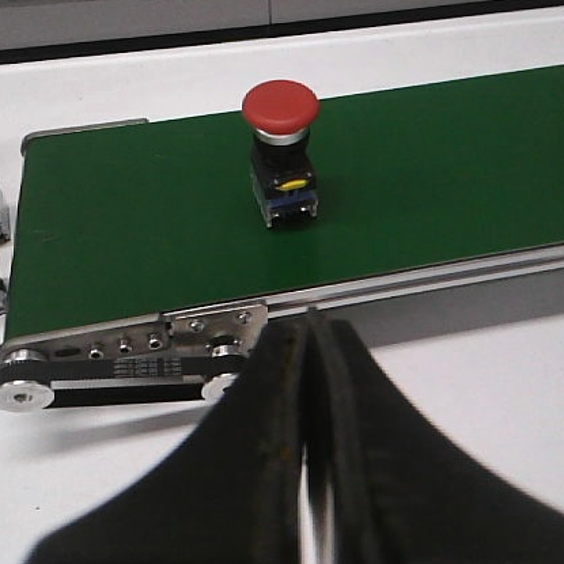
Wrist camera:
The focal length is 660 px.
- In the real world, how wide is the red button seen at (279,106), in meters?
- About 0.037 meters
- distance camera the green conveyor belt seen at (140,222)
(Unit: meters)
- About 0.375 meters
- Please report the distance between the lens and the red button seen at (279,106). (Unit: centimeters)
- About 32.2 centimeters
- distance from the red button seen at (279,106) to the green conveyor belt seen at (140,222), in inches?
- About 4.4 inches
